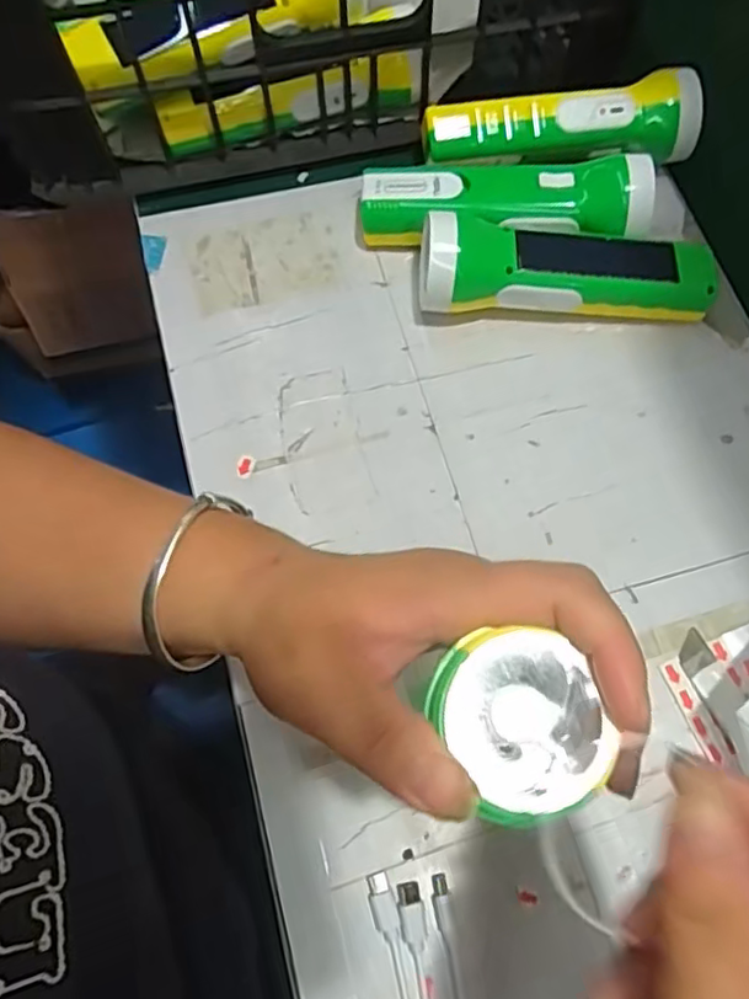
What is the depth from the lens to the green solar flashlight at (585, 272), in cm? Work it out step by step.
Opposite edges: (419, 263), (718, 270)
Physical span across the view ≈ 16.8 cm
Span in the image = sqrt((718 - 419)^2 + (270 - 263)^2) = 299 px
Focal length ≈ 740 px
Distance = focal length * physical span / span in the image = 740 * 16.8 / 299 = 41.6 cm
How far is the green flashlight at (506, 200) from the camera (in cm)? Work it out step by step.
Opposite edges: (357, 207), (655, 194)
Physical span across the view ≈ 17.4 cm
Span in the image = sqrt((655 - 357)^2 + (207 - 194)^2) = 298 px
Distance = focal length * physical span / span in the image = 740 * 17.4 / 298 = 43.2 cm
